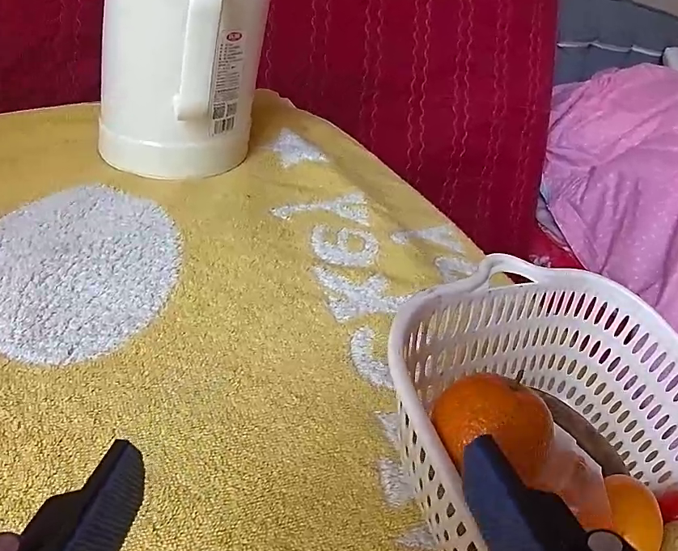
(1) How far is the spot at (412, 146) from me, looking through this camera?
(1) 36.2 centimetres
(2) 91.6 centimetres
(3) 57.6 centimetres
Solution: 2
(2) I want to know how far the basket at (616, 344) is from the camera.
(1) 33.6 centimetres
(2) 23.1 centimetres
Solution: 2
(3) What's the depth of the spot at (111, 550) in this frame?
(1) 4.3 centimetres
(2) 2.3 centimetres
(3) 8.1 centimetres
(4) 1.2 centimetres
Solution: 3
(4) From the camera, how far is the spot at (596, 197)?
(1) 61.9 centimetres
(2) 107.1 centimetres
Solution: 2
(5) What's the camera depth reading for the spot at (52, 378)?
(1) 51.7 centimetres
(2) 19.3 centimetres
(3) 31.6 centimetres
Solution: 2
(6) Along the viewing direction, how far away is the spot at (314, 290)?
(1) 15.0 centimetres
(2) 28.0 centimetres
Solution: 2
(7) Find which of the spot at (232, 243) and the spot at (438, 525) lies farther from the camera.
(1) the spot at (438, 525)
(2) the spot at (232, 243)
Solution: 2
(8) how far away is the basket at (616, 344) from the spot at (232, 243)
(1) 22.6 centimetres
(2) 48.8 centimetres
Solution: 1
